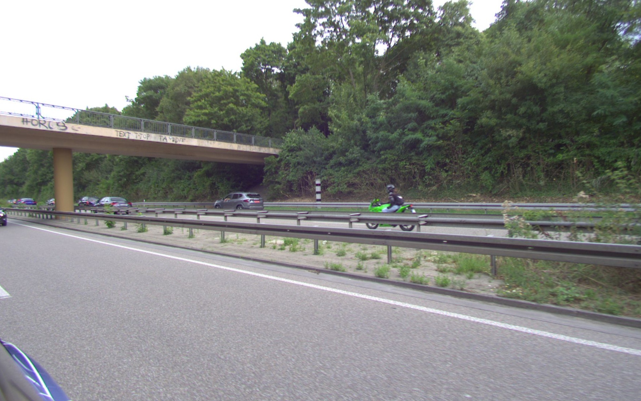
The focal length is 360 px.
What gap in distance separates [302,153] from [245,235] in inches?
846

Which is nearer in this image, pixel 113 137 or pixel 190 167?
pixel 113 137

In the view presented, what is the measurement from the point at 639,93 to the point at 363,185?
16636 millimetres

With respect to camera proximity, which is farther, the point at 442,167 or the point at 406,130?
the point at 406,130

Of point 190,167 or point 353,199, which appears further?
point 190,167

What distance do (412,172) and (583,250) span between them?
22374 mm

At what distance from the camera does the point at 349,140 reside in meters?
29.4

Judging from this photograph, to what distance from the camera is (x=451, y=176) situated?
24.4 meters

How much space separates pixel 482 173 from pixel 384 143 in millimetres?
7452

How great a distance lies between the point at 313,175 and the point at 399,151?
358 inches

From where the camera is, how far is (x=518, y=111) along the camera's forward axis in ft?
69.5

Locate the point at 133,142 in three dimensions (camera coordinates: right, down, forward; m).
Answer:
(-14.44, -4.36, 27.32)

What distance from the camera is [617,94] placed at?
17.3 m

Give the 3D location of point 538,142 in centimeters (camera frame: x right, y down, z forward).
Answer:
(1253, -322, 2051)

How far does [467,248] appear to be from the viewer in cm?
696

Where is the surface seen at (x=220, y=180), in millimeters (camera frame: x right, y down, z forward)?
(-11802, -2328, 41984)

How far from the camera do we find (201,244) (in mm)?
10477

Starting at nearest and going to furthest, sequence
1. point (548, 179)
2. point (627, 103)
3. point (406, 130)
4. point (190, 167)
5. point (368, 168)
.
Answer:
point (627, 103), point (548, 179), point (406, 130), point (368, 168), point (190, 167)

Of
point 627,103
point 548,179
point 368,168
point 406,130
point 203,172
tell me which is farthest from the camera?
point 203,172

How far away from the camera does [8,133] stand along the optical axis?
69.8 ft

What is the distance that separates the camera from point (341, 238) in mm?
8632

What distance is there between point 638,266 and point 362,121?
2552 centimetres

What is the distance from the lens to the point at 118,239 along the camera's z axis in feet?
39.7
